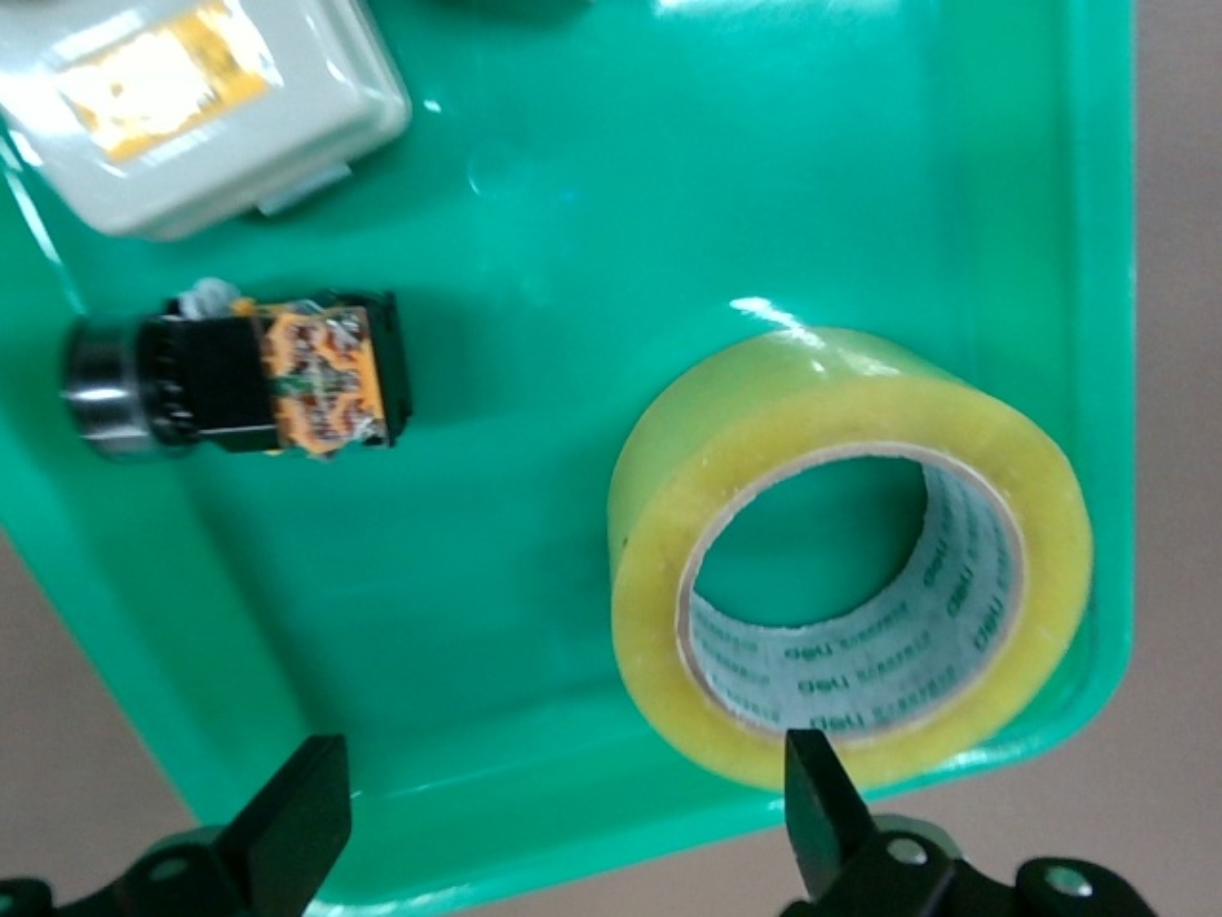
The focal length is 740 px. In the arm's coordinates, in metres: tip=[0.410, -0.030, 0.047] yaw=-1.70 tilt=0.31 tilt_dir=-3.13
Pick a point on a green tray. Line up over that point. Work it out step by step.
Green tray: pixel (905, 170)
Where the gripper would land: (571, 610)
Error right in the picture ~ 0.085 m
Error up in the picture ~ 0.116 m
Picture right, in the arm's axes = (cos(yaw), sin(yaw)) = (cos(-1.70), sin(-1.70)) = (-0.129, -0.992)
Picture up, in the arm's axes = (-sin(yaw), cos(yaw)) = (0.992, -0.129)
Move = error right * picture right + error up * picture up = 0.085 * (-0.129, -0.992) + 0.116 * (0.992, -0.129) = (0.104, -0.099) m
Target = tip + move = (0.410, -0.030) + (0.104, -0.099) = (0.514, -0.129) m
Length of the move = sqrt(0.104**2 + (-0.099)**2) = 0.144 m
Lined up before the move (within 0.02 m)? 0.144 >= 0.02, so no
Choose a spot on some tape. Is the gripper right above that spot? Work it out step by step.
Tape: pixel (919, 673)
Where the gripper would land: (571, 610)
Error right in the picture ~ 0.092 m
Error up in the picture ~ -0.008 m
Picture right, in the arm's axes = (cos(yaw), sin(yaw)) = (cos(-1.70), sin(-1.70)) = (-0.129, -0.992)
Picture up, in the arm's axes = (-sin(yaw), cos(yaw)) = (0.992, -0.129)
Move = error right * picture right + error up * picture up = 0.092 * (-0.129, -0.992) + (-0.008) * (0.992, -0.129) = (-0.020, -0.090) m
Target = tip + move = (0.410, -0.030) + (-0.020, -0.090) = (0.390, -0.120) m
Length of the move = sqrt((-0.020)**2 + (-0.090)**2) = 0.092 m
Lined up (within 0.02 m)? 0.092 >= 0.02, so no
